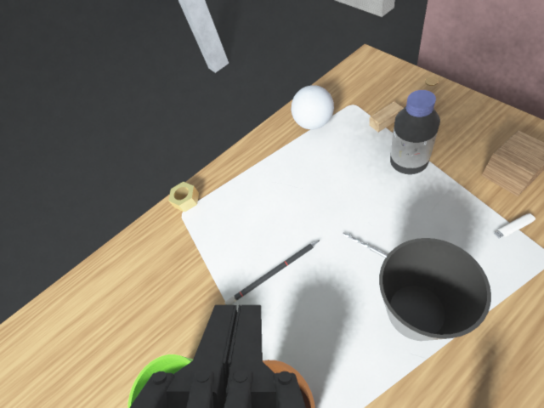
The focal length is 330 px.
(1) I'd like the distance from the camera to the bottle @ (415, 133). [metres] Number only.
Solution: 0.390
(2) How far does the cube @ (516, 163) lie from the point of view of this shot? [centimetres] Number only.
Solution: 37.8
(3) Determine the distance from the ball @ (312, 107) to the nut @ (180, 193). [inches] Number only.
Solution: 9.6
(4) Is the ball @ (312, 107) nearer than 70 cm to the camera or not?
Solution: Yes
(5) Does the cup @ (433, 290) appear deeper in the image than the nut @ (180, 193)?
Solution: No
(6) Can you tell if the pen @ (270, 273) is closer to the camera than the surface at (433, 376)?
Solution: No
